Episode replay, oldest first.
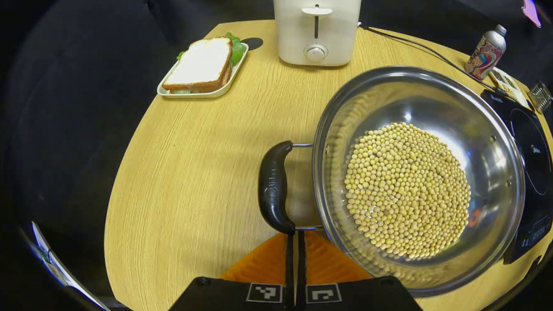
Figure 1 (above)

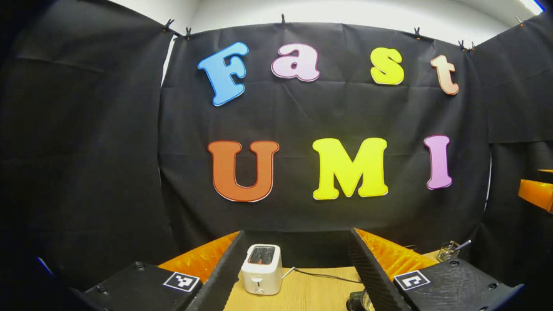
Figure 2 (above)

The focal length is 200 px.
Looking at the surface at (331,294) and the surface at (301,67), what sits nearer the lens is the surface at (331,294).
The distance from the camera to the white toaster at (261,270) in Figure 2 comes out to 0.522 metres.
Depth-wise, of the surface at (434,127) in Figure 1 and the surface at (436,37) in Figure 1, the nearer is the surface at (434,127) in Figure 1.
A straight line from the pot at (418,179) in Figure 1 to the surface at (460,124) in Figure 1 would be 0.106 metres long.
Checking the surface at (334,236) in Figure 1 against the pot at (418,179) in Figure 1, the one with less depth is the surface at (334,236) in Figure 1.
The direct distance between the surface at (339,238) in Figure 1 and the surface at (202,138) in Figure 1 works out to 0.197 metres.
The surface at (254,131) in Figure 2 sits 0.857 metres from the camera.
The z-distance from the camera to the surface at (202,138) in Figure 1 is 0.235 metres.
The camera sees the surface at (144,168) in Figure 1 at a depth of 0.222 metres.
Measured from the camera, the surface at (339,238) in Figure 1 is 0.116 metres away.
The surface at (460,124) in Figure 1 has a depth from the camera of 0.171 metres.
